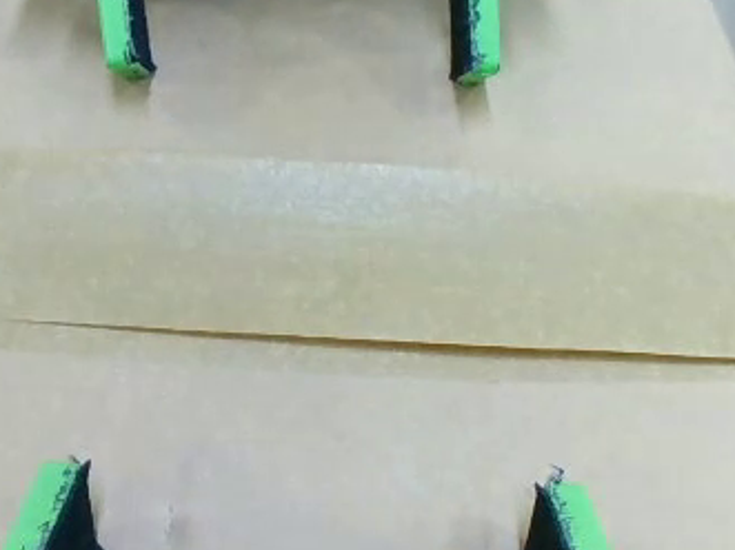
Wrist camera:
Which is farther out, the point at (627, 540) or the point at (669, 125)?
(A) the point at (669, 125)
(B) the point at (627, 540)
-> A
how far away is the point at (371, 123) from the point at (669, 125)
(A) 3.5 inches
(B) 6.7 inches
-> A
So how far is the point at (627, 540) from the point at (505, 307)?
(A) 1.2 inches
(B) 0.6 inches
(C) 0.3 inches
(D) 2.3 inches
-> D
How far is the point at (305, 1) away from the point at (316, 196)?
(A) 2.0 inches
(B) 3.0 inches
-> B
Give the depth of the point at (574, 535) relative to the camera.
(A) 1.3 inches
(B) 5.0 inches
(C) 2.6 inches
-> B
